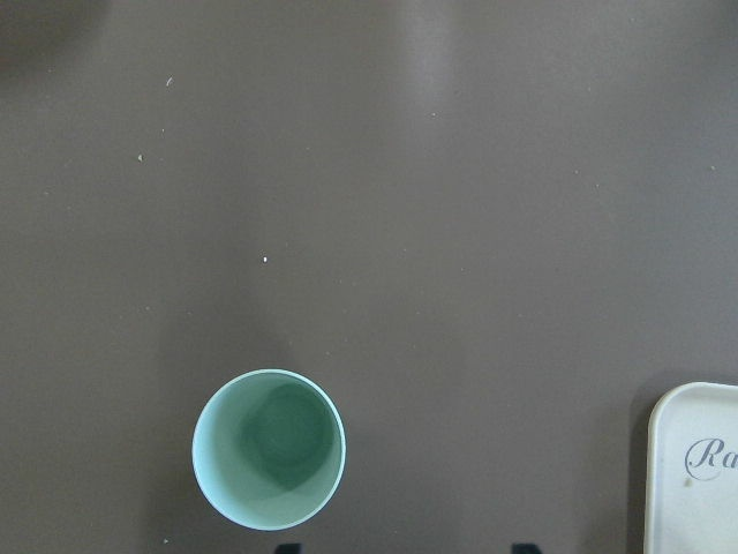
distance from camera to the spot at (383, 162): 0.376 meters.
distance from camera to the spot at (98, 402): 0.345 meters.
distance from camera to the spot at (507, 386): 0.355 meters.
